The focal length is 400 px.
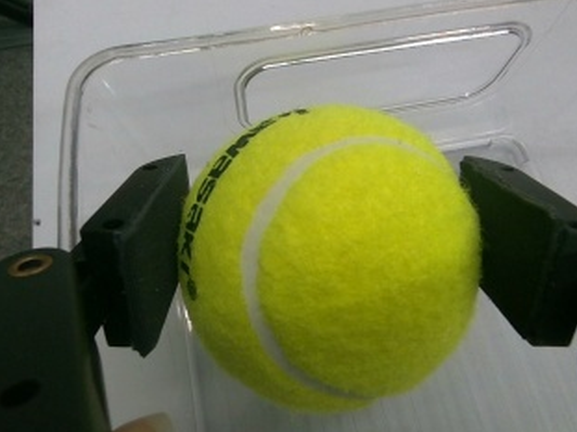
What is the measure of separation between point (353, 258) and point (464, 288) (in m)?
0.026

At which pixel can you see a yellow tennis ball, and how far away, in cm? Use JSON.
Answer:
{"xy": [331, 254], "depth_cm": 5.8}

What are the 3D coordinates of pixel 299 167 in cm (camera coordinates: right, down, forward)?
(0.2, -0.7, 6.2)

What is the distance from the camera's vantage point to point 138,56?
0.094 m

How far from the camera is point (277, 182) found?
62 millimetres

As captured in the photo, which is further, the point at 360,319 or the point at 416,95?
the point at 416,95

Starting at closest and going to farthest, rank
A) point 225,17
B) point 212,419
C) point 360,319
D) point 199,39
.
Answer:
point 360,319
point 199,39
point 212,419
point 225,17

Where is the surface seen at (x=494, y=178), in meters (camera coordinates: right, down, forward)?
(0.047, -0.009, 0.091)

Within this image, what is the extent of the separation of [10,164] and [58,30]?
0.831 meters

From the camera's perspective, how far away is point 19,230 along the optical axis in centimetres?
80.9

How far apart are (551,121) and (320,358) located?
175 millimetres

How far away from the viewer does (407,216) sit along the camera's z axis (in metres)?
0.061

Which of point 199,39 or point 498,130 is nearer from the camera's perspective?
point 199,39

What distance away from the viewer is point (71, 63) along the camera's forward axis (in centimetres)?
18.5

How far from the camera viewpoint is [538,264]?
3.02 inches

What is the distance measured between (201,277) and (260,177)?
2.0cm

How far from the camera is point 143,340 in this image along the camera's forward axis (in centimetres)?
8.0

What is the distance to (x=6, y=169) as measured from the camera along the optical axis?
861mm
